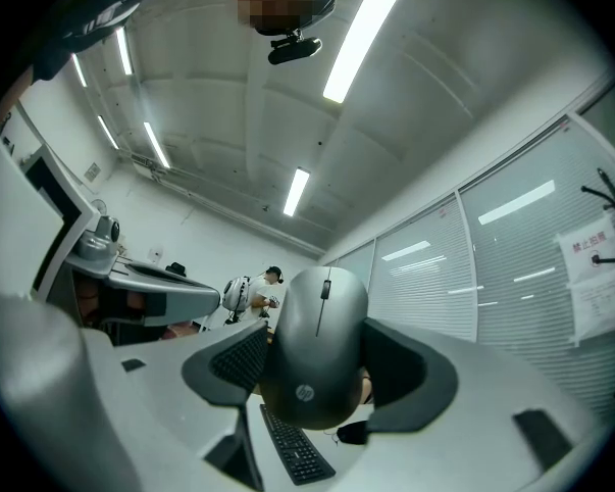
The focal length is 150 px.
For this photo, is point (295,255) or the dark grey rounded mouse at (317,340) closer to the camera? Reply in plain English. Between the dark grey rounded mouse at (317,340) and point (295,255), the nearer to the camera turns out to be the dark grey rounded mouse at (317,340).
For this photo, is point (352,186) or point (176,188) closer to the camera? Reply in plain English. Between point (176,188) and point (352,186), the nearer to the camera turns out to be point (352,186).
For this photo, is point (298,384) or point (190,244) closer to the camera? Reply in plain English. Between point (190,244) and point (298,384), the nearer to the camera turns out to be point (298,384).
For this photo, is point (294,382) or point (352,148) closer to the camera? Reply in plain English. Between point (352,148) and point (294,382), the nearer to the camera turns out to be point (294,382).
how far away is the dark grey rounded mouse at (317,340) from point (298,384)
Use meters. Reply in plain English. The estimated distance from the dark grey rounded mouse at (317,340) to point (298,384) is 0.03 metres.
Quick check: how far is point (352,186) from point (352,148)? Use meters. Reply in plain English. The distance separating point (352,186) and point (352,148) is roughly 0.69 metres.
